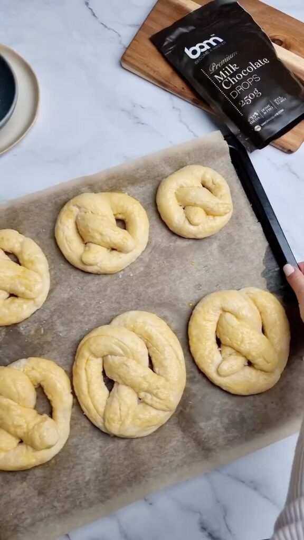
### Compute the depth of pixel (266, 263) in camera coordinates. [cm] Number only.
71.8

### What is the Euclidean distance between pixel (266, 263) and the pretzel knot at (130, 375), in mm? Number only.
174

